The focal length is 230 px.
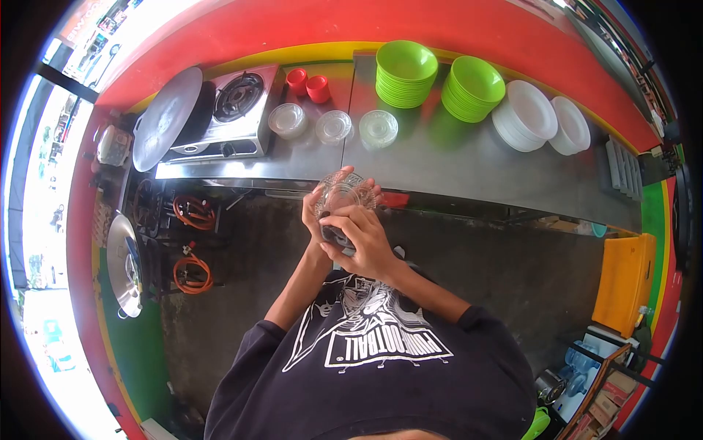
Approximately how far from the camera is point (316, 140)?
0.741 m

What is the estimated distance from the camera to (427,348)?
24.3 cm

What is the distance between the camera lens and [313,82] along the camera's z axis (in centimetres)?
62.9

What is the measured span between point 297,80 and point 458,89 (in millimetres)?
519

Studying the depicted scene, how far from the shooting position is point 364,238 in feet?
1.069

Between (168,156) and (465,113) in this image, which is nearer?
(465,113)

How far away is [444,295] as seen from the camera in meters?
0.365

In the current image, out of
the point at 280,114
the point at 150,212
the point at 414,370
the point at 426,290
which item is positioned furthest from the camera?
the point at 150,212

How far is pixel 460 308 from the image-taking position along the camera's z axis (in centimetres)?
36.3

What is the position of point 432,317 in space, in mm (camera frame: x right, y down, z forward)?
(150, 174, 358)

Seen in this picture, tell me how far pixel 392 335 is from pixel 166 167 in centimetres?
123.0

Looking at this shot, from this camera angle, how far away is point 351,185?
404 mm

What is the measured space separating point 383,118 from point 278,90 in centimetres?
40.6

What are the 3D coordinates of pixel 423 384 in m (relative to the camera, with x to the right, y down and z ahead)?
(0.075, 0.167, 0.174)

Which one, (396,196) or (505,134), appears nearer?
(505,134)

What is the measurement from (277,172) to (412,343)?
2.231 ft

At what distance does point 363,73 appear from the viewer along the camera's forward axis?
73.8 cm

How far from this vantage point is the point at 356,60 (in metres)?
0.718

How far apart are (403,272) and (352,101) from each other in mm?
689

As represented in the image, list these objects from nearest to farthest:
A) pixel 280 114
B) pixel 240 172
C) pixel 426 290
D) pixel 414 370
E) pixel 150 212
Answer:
pixel 414 370, pixel 426 290, pixel 280 114, pixel 240 172, pixel 150 212

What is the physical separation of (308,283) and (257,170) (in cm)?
54.5

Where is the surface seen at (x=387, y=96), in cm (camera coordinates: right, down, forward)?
(11.9, -38.9, 62.1)
